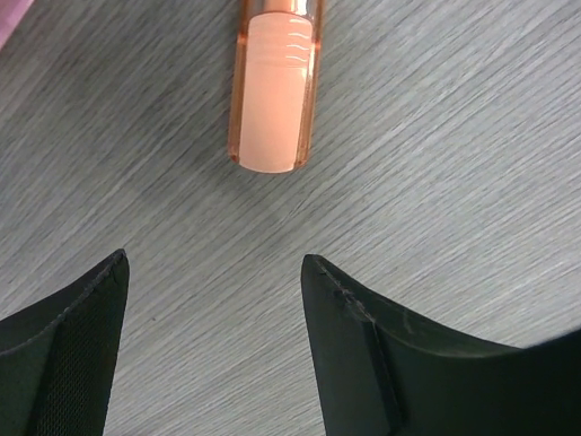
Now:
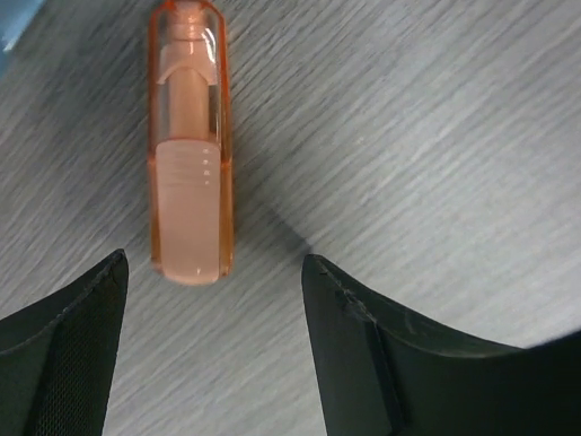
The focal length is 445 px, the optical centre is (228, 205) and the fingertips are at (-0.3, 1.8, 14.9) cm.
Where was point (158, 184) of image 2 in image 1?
[246, 62]
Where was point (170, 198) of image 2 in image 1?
[257, 77]
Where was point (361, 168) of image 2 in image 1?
[443, 62]
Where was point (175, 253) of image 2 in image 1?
[254, 139]
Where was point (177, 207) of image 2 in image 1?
[263, 88]
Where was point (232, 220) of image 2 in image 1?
[313, 108]
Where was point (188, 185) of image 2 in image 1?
[277, 64]
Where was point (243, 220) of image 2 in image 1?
[320, 113]
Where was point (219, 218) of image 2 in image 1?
[303, 102]
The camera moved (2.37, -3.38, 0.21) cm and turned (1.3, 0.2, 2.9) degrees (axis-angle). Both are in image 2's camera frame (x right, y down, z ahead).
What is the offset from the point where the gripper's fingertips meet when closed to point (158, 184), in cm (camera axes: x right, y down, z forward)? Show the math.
Match in image 1: (246, 62)
Lens distortion: small
Without the rotation = (246, 62) rotated by (-1.3, -0.2, -2.9) degrees = (237, 72)
Shift in y = 72 - 184 = -112 px
Pixels from centre = 72 - 205 = -133 px
Depth = (focal length * move down - pixels from centre * move ahead) / shift = (445 * (-3.38) - (-133) * 0.21) / (-112) = (-1504.1 - (-27.93)) / (-112) = -1476.17 / (-112) = 13.2 cm
Right of the camera = (x - centre x) * depth / focal length = (158 - 228) * 13.2 / 445 = -2.1 cm
Down from the camera = (y - centre y) * depth / focal length = (184 - 205) * 13.2 / 445 = -0.6 cm
Offset = (right, down, depth) - fingertips = (-2.1, -0.6, 13.2) - (-0.3, 1.8, 14.9) = (-1.8, -2.4, -1.7) cm
Would closing now pinch that exact spot? no
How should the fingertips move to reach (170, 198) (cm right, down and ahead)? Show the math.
Match in image 1: (257, 77)
Lens distortion: small
Without the rotation = (257, 77) rotated by (-1.3, -0.2, -2.9) degrees = (249, 87)
Shift in y = 87 - 198 = -111 px
Pixels from centre = 87 - 205 = -118 px
Depth = (focal length * move down - pixels from centre * move ahead) / shift = (445 * (-3.38) - (-118) * 0.21) / (-111) = (-1504.1 - (-24.78)) / (-111) = -1479.32 / (-111) = 13.3 cm
Right of the camera = (x - centre x) * depth / focal length = (170 - 228) * 13.3 / 445 = -1.7 cm
Down from the camera = (y - centre y) * depth / focal length = (198 - 205) * 13.3 / 445 = -0.2 cm
Offset = (right, down, depth) - fingertips = (-1.7, -0.2, 13.3) - (-0.3, 1.8, 14.9) = (-1.4, -2.0, -1.6) cm
Would closing now pinch that exact spot? no
